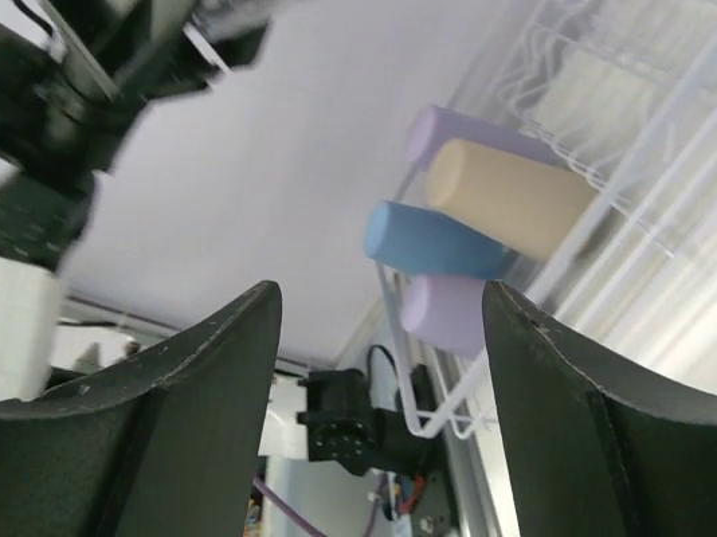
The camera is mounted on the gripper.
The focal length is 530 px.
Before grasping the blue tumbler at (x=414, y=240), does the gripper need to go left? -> No.
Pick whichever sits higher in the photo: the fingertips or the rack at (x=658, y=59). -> The rack at (x=658, y=59).
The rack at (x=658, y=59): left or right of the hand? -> Right.
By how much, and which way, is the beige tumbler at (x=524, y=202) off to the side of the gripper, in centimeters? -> Right: 10.8 cm.
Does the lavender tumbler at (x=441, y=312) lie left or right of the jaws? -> Right.
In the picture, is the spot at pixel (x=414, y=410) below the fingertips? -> Yes.
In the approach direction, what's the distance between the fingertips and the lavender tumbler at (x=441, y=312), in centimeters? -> 14.3 cm.
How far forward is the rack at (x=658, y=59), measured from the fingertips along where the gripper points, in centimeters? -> 33.4 cm.
